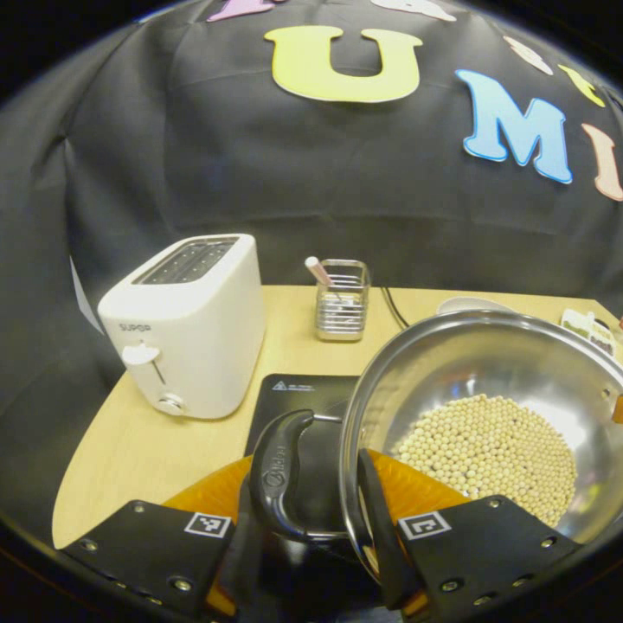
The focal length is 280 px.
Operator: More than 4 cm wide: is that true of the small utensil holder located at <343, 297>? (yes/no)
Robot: Yes.
